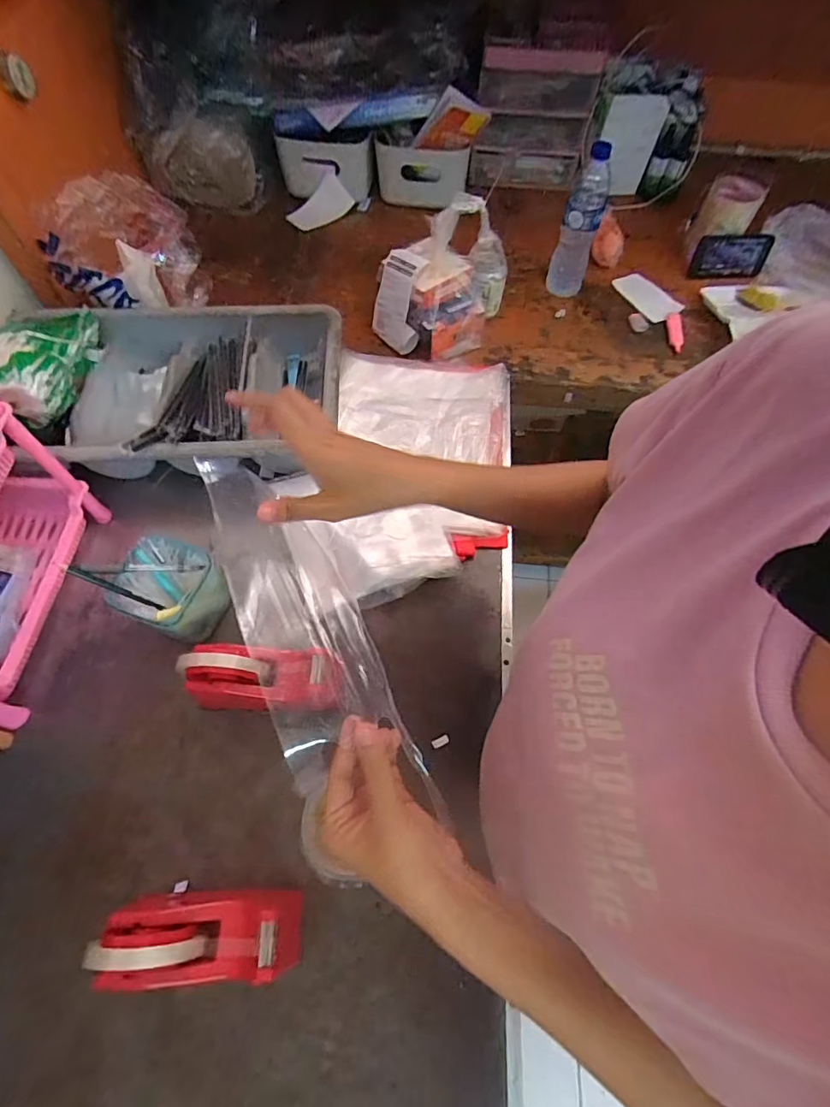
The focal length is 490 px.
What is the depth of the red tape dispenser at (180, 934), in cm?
43.4
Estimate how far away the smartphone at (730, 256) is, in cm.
96.7
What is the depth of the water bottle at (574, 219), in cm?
86.9
